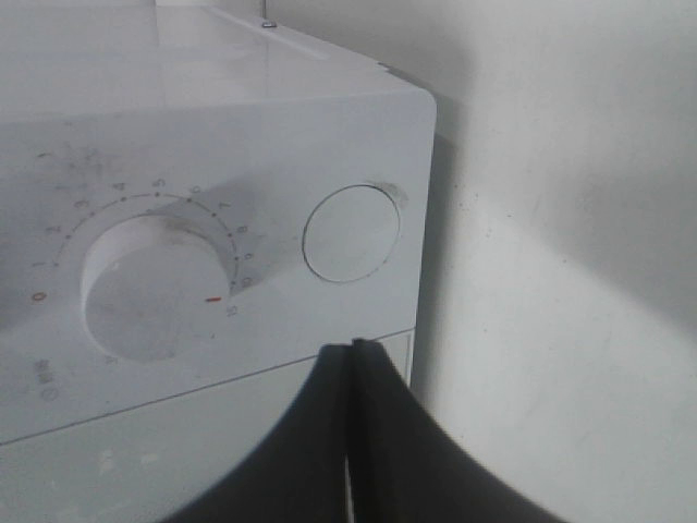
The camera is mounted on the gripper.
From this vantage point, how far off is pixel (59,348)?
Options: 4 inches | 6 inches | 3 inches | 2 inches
6 inches
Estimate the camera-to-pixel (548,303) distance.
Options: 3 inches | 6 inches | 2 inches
6 inches
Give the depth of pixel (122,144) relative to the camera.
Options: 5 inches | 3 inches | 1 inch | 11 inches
5 inches
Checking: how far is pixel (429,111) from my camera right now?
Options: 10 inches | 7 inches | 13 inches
7 inches
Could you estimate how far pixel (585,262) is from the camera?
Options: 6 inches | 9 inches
6 inches
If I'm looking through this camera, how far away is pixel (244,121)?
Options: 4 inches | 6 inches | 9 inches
6 inches
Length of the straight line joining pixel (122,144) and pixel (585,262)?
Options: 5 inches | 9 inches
5 inches
